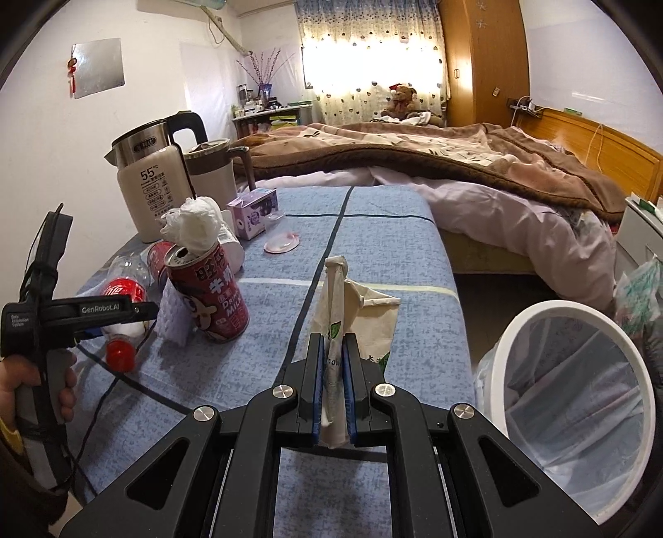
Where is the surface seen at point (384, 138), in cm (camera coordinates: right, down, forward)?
(29.9, -76.3, 121.4)

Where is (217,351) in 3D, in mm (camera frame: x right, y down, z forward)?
(-96, 63, 199)

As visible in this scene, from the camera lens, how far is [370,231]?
0.327 metres

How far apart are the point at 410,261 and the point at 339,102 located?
2656 millimetres

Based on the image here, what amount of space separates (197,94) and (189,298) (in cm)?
224.9

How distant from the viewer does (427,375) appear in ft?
0.545

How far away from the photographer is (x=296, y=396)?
7.6cm

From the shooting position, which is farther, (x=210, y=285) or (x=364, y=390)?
(x=210, y=285)

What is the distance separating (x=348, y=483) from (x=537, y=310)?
0.748 ft

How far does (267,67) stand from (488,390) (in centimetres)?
306.9

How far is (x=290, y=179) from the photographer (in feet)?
2.090

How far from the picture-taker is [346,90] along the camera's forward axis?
211.7 cm

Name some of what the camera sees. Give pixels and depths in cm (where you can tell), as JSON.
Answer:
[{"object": "crumpled paper wrapper", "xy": [352, 315], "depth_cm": 12.0}, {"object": "white lined bin", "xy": [580, 385]}]

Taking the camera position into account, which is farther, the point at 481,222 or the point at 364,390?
the point at 481,222

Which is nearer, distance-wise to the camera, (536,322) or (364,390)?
(364,390)

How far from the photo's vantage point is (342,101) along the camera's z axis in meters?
2.191

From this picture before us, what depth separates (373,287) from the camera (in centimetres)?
24.2

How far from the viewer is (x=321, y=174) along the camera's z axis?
0.635 meters
